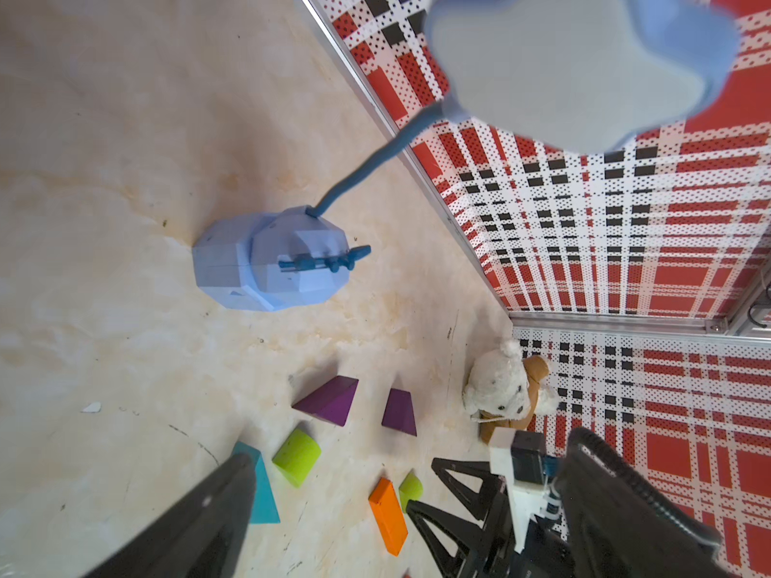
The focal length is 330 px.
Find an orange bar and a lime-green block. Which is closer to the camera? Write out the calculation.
Orange bar: at (383, 502), depth: about 37.1 cm
Lime-green block: at (297, 456), depth: about 26.9 cm
Comparison: 26.9 < 37.1
Answer: lime-green block
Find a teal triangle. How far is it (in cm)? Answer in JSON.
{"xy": [264, 514], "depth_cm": 22.6}
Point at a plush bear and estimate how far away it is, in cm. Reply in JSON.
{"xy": [505, 396], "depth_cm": 57.2}
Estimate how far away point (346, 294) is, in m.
0.337
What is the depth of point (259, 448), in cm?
25.5
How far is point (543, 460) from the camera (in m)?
0.278
